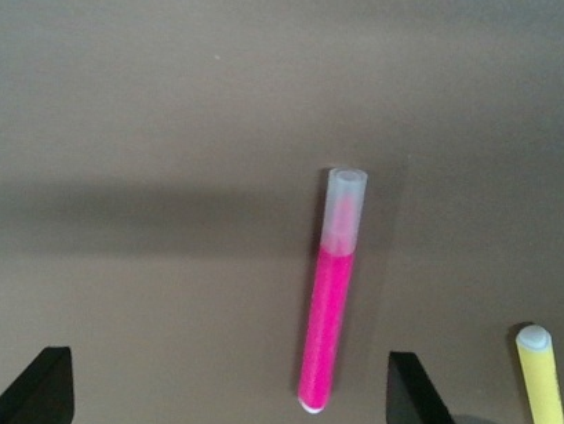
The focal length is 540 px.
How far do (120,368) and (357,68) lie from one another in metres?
0.185

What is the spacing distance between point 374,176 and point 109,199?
11.3 centimetres

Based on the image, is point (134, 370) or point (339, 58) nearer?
point (339, 58)

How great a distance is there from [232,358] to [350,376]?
0.062 m

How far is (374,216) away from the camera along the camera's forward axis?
0.773 ft

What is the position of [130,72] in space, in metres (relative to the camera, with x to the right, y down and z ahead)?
(-0.058, -0.053, 0.200)

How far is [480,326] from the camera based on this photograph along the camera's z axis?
26.8 centimetres

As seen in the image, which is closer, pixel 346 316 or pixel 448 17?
pixel 448 17

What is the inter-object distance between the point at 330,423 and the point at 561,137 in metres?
0.185

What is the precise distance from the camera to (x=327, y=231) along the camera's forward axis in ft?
0.759

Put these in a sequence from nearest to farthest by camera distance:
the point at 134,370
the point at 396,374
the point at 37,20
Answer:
the point at 396,374 < the point at 37,20 < the point at 134,370

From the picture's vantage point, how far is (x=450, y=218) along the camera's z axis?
238 millimetres

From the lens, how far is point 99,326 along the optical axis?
257 mm

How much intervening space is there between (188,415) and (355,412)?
3.50 inches

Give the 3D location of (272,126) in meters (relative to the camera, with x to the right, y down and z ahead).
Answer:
(-0.004, -0.034, 0.213)

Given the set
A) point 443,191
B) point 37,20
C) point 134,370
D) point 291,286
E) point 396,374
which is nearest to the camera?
point 396,374

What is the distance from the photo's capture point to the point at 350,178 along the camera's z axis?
0.221 m

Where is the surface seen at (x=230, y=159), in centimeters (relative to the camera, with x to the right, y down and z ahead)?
(-2.1, -2.2, 22.0)

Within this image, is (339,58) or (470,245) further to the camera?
(470,245)

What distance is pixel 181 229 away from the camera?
0.234 metres

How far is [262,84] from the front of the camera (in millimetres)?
205

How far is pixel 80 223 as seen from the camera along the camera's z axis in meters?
0.230

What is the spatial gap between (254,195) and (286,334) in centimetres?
7.8
